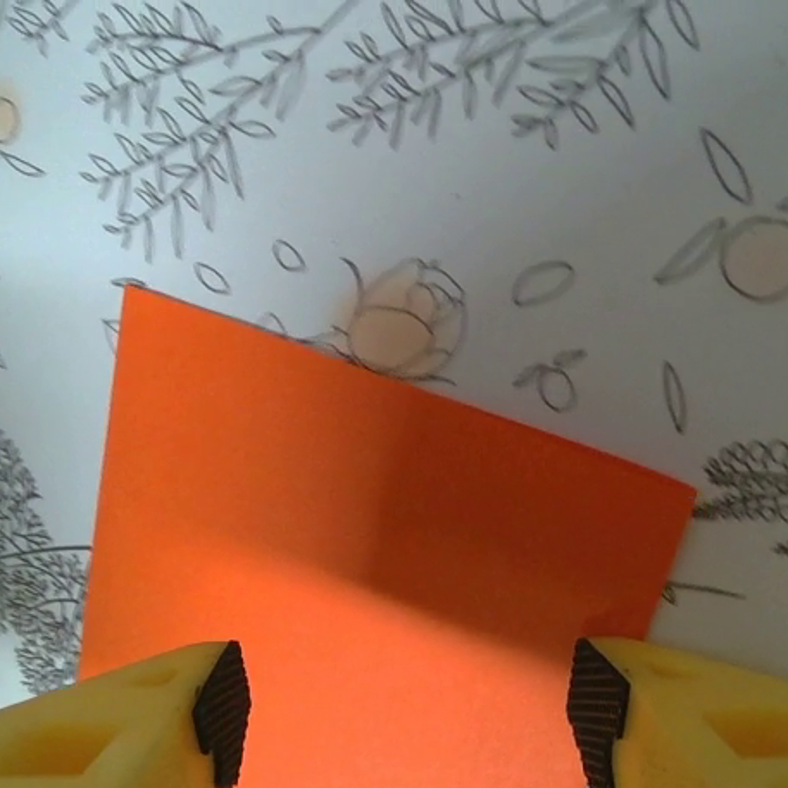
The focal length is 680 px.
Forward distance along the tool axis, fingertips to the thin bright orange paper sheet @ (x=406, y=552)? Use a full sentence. The gripper's remaining advance to be level with the thin bright orange paper sheet @ (x=406, y=552) is 14 millimeters.
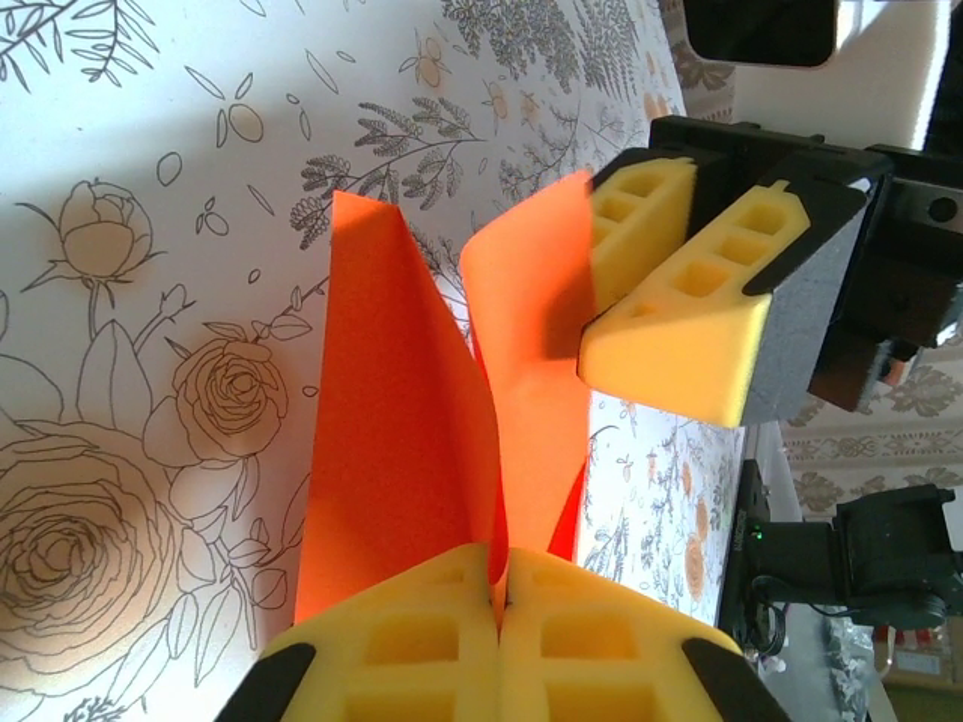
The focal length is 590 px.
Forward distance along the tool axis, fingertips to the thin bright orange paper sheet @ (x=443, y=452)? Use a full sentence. The gripper's remaining advance to be level with the thin bright orange paper sheet @ (x=443, y=452) is 34 millimeters.
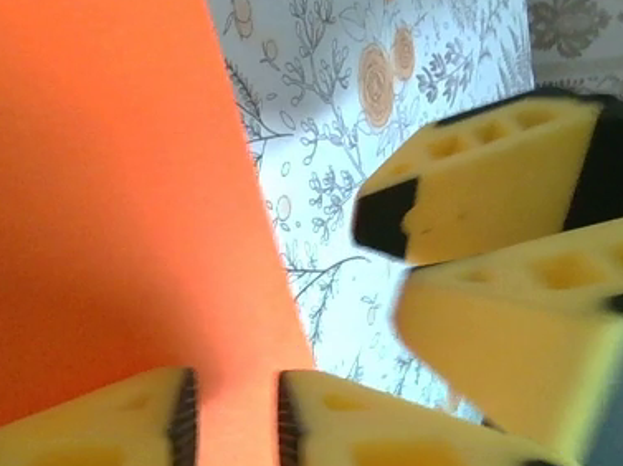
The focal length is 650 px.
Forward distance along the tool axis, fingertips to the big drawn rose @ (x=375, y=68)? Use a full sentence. The gripper's remaining advance to be level with the big drawn rose @ (x=375, y=68) is 216 millimeters.
